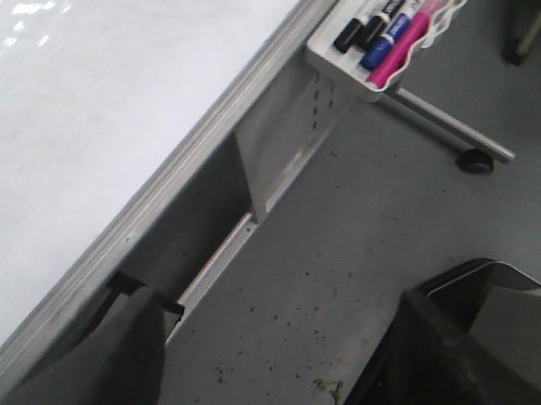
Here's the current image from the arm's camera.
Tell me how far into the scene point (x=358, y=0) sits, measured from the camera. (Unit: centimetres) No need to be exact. About 49 cm
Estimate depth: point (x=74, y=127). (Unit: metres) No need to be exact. About 0.25 m
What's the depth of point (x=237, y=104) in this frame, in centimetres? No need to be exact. About 30 cm
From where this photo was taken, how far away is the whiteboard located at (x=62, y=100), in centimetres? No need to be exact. About 25 cm
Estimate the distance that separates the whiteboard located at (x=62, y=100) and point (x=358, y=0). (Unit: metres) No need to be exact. About 0.33 m
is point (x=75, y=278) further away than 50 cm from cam Nope
